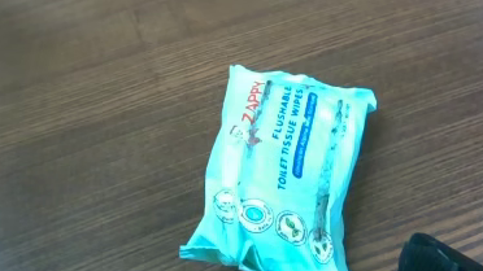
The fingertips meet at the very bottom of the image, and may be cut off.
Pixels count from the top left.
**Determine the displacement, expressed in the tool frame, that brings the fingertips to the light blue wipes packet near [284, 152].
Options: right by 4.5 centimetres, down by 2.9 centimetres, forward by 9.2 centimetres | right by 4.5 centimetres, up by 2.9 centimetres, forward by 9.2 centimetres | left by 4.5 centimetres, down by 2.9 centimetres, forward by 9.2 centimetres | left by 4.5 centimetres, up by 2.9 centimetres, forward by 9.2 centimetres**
right by 4.5 centimetres, down by 2.9 centimetres, forward by 9.2 centimetres

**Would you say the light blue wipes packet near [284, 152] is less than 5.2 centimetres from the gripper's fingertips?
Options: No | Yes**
No

